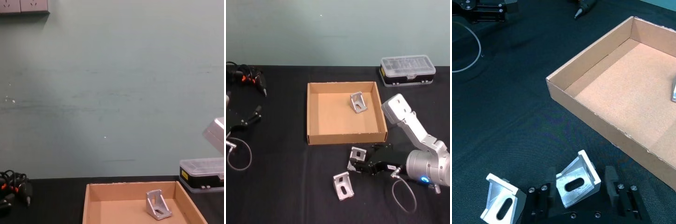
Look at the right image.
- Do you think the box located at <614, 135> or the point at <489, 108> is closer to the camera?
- The closer one is the box located at <614, 135>.
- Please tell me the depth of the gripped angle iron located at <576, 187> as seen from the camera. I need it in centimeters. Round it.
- It's 20 centimeters away.
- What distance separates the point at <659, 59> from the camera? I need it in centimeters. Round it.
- I'd estimate 30 centimeters.
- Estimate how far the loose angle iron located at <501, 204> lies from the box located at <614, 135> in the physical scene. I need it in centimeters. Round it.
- I get 14 centimeters.
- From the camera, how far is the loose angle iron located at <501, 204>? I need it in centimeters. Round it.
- Roughly 19 centimeters from the viewpoint.
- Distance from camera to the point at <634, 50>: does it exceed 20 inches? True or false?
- false
